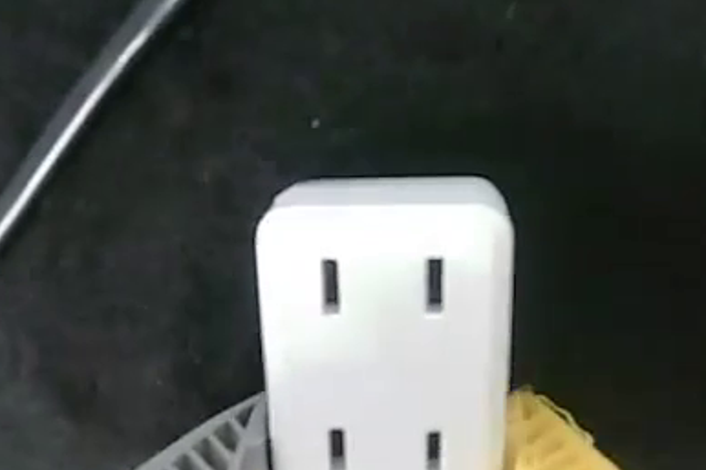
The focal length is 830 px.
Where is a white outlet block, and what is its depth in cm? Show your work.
Pixel: (388, 359)
Edges: (266, 383), (507, 383)
Apparent size = 507 - 266 = 241 px
Actual size ≈ 3.1 cm
Distance from the camera = focal length · actual size / apparent size = 830 · 3.1 / 241 = 10.7 cm
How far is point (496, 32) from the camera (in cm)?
11.3
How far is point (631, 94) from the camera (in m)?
0.111
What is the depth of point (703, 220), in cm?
11.3
